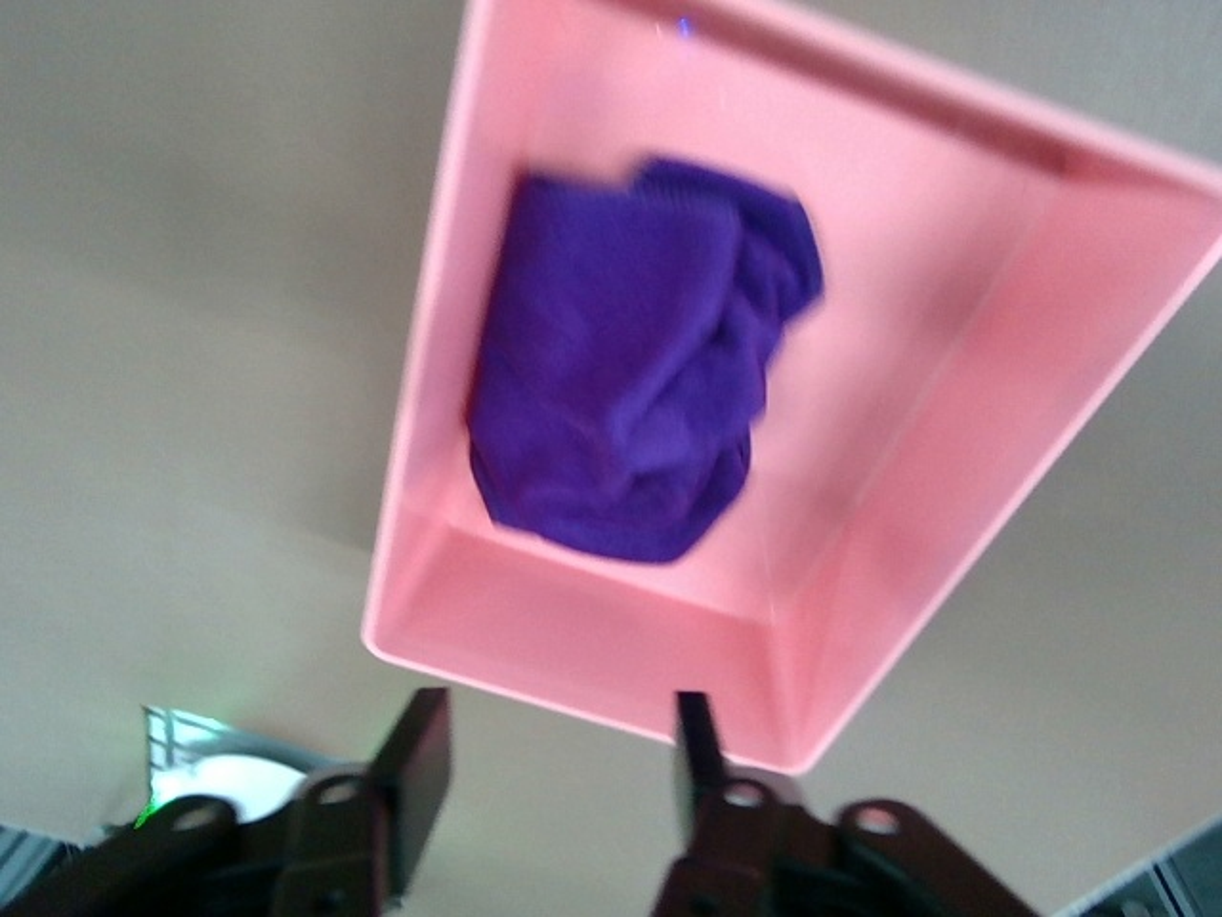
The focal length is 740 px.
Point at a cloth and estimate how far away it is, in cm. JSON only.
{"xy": [631, 402], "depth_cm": 35.8}
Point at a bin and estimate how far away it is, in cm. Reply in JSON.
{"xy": [575, 652], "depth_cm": 42.3}
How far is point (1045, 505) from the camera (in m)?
0.41
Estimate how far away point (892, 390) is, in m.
0.38
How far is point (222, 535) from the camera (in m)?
0.48
